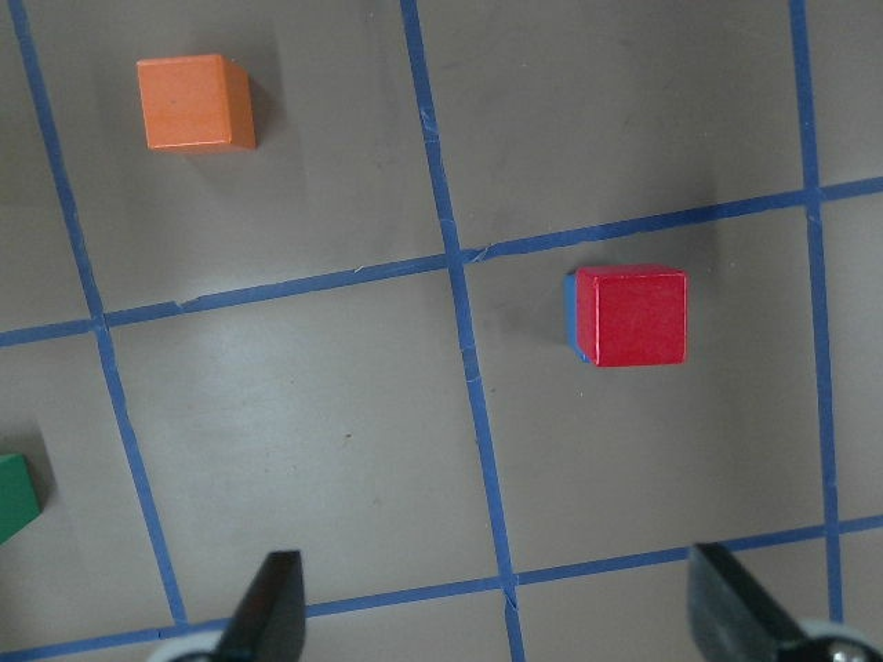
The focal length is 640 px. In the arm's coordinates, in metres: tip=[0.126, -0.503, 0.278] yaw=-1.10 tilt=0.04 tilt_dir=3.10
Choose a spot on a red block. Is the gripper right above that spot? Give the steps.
Red block: at (632, 316)
Where the gripper would land: (471, 364)
Gap right in the picture ≈ 0.083 m
Gap up in the picture ≈ 0.043 m
Picture right, in the arm's axes = (cos(yaw), sin(yaw)) = (cos(-1.10), sin(-1.10)) = (0.454, -0.891)
Picture up, in the arm's axes = (-sin(yaw), cos(yaw)) = (0.891, 0.454)
Move = gap right × picture right + gap up × picture up = 0.083 × (0.454, -0.891) + 0.043 × (0.891, 0.454) = (0.076, -0.054) m
Target = tip + move = (0.126, -0.503) + (0.076, -0.054) = (0.202, -0.557) m
Length of the move = √(0.076² + (-0.054)²) = 0.093 m
Lined up (within 0.02 m)? 0.093 ≥ 0.02, so no
